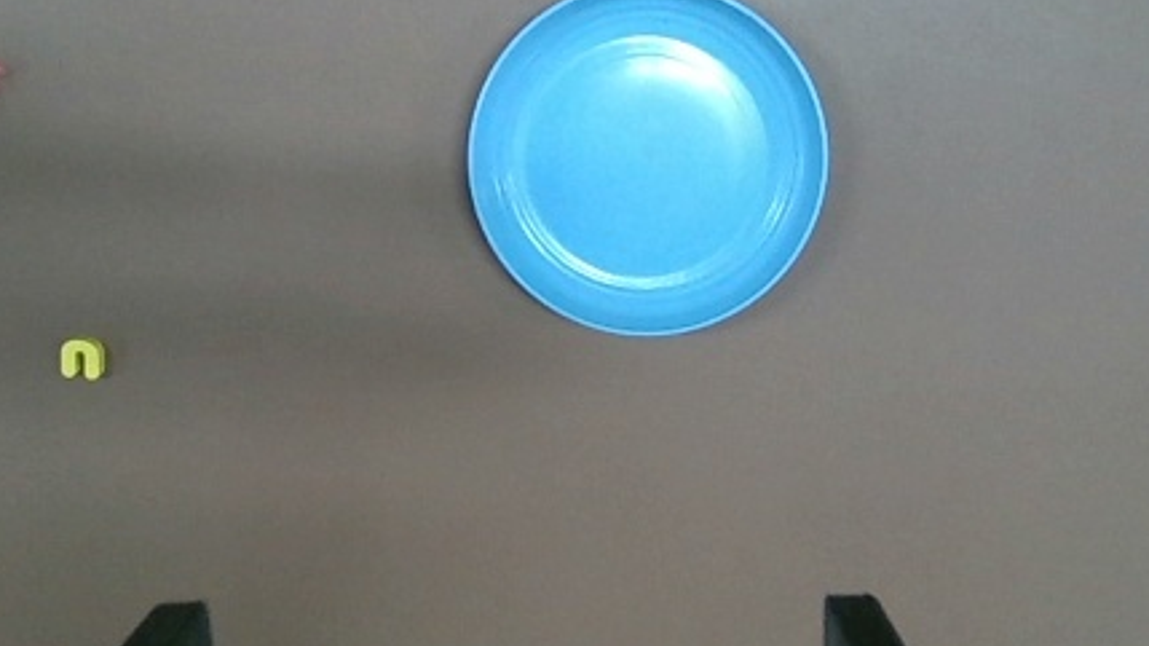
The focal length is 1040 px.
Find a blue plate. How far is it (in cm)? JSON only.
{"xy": [646, 124], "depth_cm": 58.4}
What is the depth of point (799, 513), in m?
0.63
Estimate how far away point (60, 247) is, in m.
0.61
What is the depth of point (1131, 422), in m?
0.61
